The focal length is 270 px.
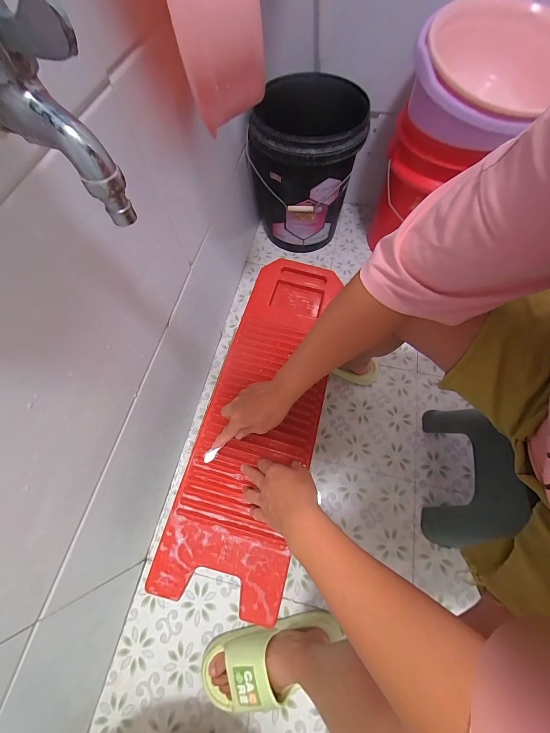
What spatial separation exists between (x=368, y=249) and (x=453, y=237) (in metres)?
0.88

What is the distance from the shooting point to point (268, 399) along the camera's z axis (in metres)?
0.38

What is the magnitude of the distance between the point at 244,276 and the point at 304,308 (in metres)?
0.45

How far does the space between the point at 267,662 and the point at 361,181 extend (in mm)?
1452

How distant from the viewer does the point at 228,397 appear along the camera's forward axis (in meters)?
0.49

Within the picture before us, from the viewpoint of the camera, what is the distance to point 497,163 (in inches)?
6.95

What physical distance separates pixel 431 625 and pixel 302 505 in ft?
0.44

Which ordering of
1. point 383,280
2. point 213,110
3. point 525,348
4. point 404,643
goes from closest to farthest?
1. point 404,643
2. point 383,280
3. point 525,348
4. point 213,110

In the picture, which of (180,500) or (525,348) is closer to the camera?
(525,348)

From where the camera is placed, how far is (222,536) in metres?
0.42

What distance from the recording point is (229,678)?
0.52 m

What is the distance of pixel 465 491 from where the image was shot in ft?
2.23

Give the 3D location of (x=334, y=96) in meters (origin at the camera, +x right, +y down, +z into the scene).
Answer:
(0.170, -0.778, 0.760)

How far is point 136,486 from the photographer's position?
674 mm

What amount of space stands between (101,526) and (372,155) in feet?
4.56

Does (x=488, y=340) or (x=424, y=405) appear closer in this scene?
(x=488, y=340)

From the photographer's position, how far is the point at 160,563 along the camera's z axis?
40.6cm

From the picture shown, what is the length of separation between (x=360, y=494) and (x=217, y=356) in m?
0.55

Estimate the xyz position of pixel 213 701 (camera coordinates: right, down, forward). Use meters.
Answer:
(-0.119, 0.647, 0.534)

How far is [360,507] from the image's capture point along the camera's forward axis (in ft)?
2.19

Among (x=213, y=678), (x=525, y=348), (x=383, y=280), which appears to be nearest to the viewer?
(x=383, y=280)

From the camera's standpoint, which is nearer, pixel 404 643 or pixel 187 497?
pixel 404 643

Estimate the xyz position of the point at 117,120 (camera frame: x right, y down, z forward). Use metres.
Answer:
(-0.195, -0.304, 0.327)
